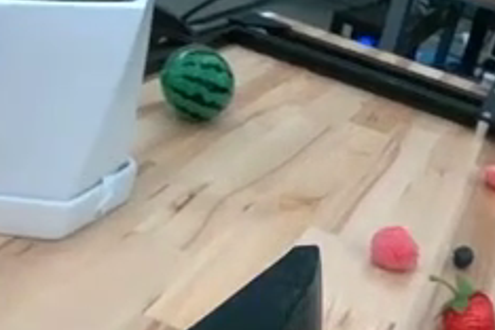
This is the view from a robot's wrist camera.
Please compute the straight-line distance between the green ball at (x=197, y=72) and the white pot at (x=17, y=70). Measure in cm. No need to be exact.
24 cm

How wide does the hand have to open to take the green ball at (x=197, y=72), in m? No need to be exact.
0.06 m

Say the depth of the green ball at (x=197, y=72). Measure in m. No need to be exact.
0.57 m

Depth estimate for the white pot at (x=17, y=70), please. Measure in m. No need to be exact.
0.34 m

